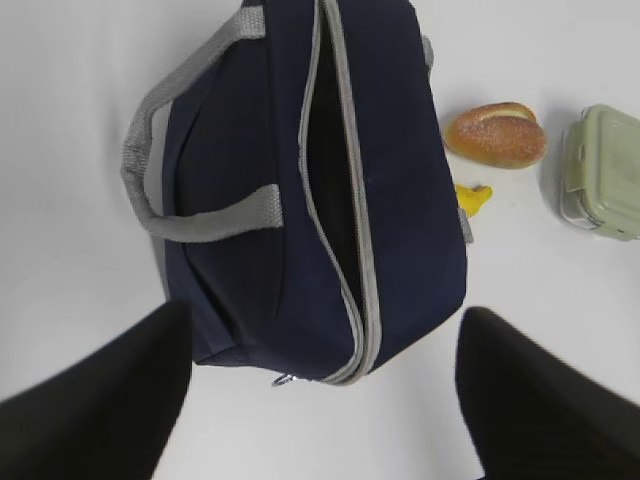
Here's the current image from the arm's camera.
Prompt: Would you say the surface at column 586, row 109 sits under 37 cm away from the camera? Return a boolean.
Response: false

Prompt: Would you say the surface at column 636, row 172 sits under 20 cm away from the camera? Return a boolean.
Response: false

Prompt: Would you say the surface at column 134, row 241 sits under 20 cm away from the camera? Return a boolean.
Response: false

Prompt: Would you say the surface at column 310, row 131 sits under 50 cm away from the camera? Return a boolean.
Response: true

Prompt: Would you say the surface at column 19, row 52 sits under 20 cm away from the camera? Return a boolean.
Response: false

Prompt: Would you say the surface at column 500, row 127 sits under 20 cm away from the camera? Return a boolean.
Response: false

